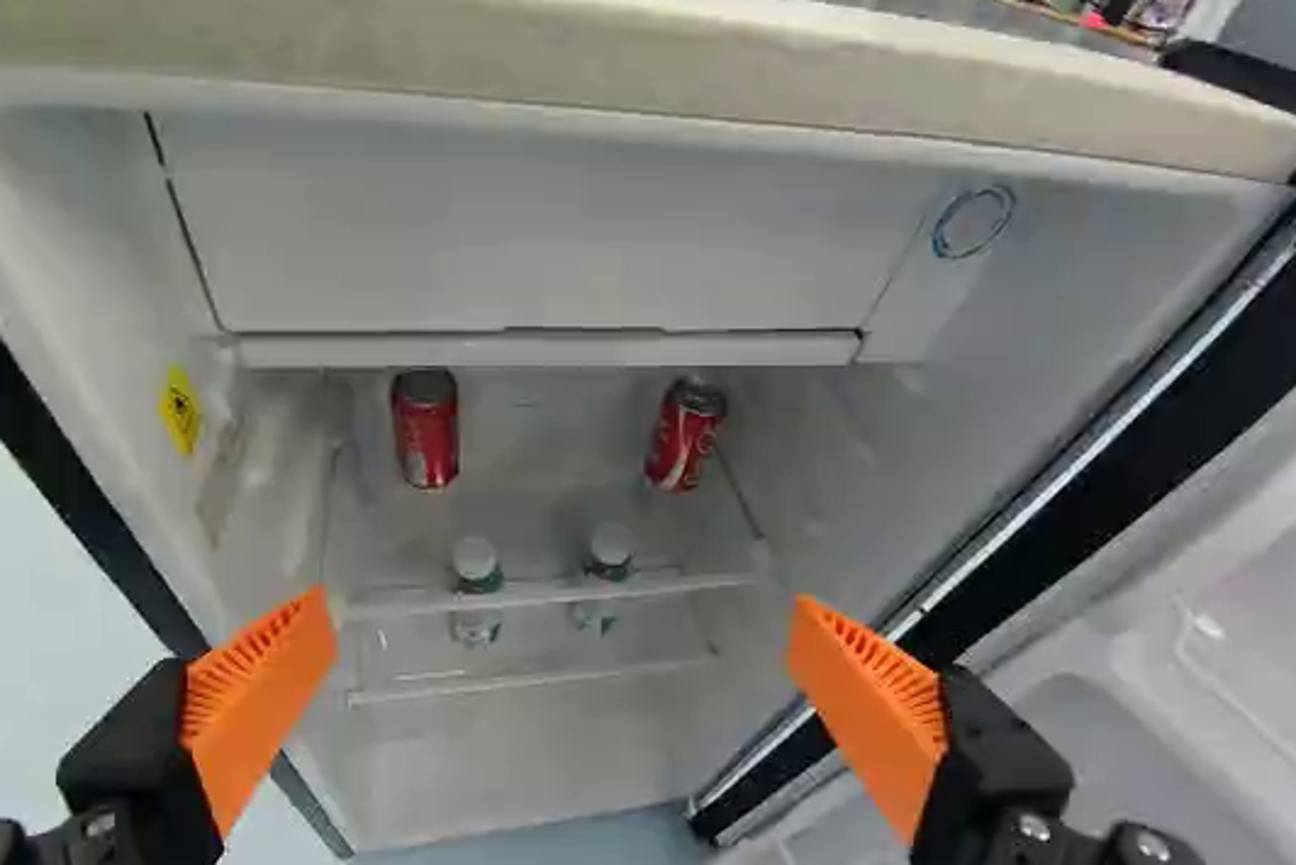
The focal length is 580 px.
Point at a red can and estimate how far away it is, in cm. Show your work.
Position in the image: (422, 430)
Opposite edges: (393, 430), (459, 430)
Apparent size = 459 - 393 = 66 px
True size: about 5.5 cm
Depth = focal length * true size / apparent size = 580 * 5.5 / 66 = 48.3 cm
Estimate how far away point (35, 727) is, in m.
0.690
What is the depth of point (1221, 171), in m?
0.190
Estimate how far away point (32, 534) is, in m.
0.865
